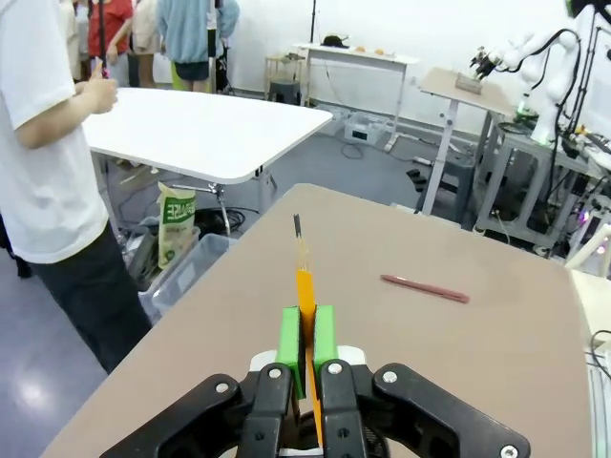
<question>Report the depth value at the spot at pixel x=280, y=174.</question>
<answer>around 275.7 cm</answer>
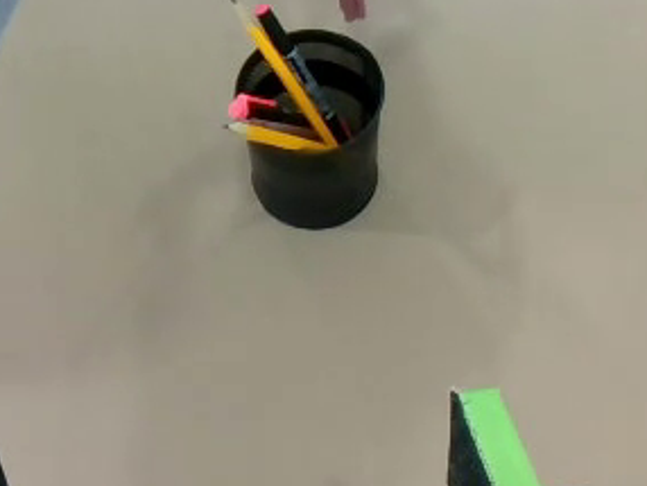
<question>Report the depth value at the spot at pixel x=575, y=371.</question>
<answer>around 48.5 cm</answer>
